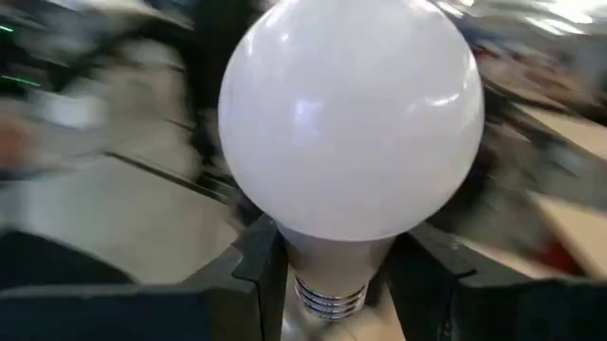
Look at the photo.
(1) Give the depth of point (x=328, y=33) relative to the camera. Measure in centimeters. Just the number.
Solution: 6
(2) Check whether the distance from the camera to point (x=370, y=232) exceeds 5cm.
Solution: yes
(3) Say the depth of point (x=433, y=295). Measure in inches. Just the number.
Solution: 3
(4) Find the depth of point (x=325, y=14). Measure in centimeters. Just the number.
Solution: 6
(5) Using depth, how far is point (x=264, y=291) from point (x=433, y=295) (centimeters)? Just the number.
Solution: 4
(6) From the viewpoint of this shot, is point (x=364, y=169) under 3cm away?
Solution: no
